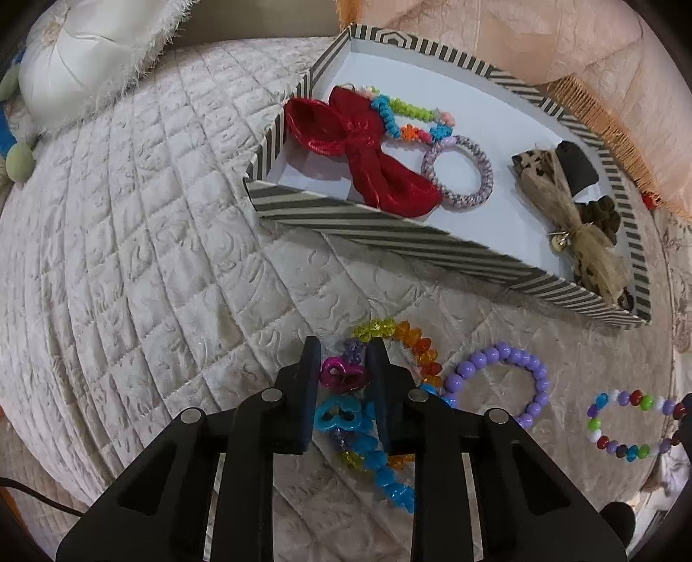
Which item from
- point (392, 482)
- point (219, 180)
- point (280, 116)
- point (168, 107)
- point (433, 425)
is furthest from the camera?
point (168, 107)

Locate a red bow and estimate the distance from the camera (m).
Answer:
(368, 156), 0.127 m

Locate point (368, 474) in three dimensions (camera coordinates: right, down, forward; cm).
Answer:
(1.3, 9.3, 10.5)

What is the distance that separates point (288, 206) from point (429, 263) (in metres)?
0.080

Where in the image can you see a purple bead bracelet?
(536,381)

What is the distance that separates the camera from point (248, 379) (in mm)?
116

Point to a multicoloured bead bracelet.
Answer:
[632,426]

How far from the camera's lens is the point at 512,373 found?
4.97 inches

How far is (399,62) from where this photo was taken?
7.74 inches

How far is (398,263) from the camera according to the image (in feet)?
0.456

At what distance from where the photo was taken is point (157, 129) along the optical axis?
161 mm

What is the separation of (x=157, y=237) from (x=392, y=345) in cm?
15.0

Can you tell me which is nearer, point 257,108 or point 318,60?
point 318,60

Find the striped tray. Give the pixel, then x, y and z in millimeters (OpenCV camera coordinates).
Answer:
(389, 225), at (20, -25, 112)

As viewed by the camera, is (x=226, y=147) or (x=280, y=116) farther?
(x=226, y=147)

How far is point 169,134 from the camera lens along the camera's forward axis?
0.524ft

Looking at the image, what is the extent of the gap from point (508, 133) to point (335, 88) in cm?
16.2

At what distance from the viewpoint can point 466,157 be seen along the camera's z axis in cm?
16.4

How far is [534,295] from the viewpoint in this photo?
0.447 feet

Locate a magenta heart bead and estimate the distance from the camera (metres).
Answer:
[342, 374], 0.118 metres

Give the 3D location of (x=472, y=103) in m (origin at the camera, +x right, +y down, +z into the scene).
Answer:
(0.123, -0.170, 0.188)

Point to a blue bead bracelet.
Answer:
(381,467)

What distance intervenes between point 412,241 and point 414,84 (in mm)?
178
